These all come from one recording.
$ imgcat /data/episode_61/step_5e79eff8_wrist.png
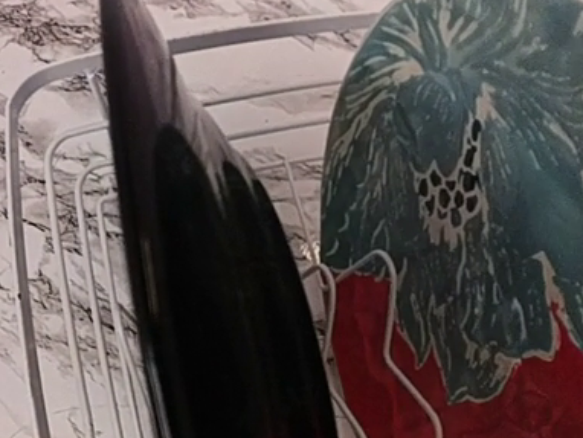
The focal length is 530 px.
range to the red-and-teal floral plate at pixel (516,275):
6.0 inches
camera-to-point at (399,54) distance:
7.0 inches
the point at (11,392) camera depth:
9.5 inches
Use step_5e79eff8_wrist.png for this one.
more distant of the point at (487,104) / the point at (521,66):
the point at (487,104)
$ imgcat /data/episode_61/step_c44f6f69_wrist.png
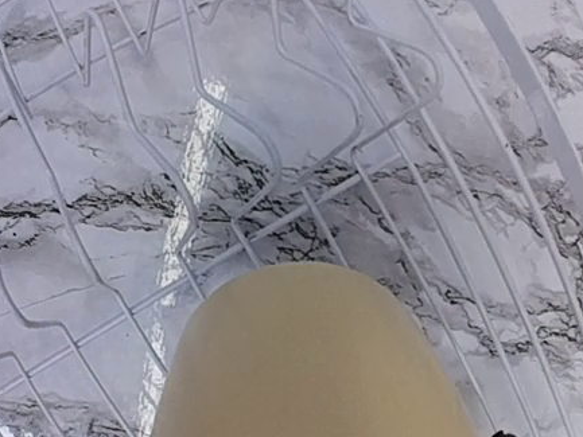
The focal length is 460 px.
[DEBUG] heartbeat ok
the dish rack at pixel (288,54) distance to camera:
9.1 inches
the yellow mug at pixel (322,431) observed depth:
2.8 inches
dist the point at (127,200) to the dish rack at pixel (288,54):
4.3 inches
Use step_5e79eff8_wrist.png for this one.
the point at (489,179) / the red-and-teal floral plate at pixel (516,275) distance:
1.2 inches
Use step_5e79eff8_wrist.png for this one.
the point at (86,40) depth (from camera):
13.2 inches
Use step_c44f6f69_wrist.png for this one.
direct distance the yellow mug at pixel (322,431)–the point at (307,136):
6.9 inches
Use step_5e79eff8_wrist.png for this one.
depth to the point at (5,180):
11.3 inches
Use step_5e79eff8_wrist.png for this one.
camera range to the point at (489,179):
6.3 inches
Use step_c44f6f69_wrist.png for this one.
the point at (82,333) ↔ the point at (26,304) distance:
1.3 inches
